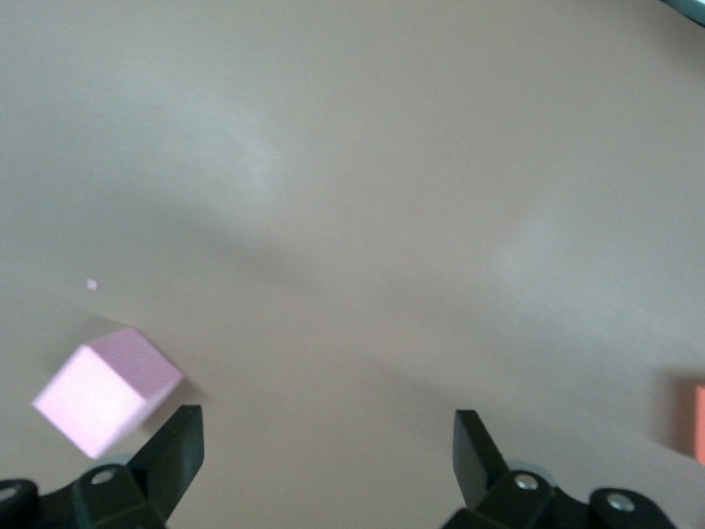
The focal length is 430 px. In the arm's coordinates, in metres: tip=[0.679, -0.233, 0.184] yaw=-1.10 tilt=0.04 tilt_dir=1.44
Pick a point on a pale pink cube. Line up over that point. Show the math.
Pale pink cube: at (116, 379)
Going straight down, the gripper lands at: (352, 329)
Gap right in the image ≈ -0.168 m
Gap up in the image ≈ -0.023 m
Image right, in the arm's axes = (cos(yaw), sin(yaw)) = (cos(-1.10), sin(-1.10)) = (0.454, -0.891)
Image up, in the arm's axes = (-sin(yaw), cos(yaw)) = (0.891, 0.454)
Move = gap right × image right + gap up × image up = -0.168 × (0.454, -0.891) + (-0.023) × (0.891, 0.454) = (-0.097, 0.139) m
Goal = tip + move = (0.679, -0.233) + (-0.097, 0.139) = (0.582, -0.094) m
Length of the move = √((-0.097)² + 0.139²) = 0.169 m
Lined up before the move (within 0.02 m)? 0.169 ≥ 0.02, so no
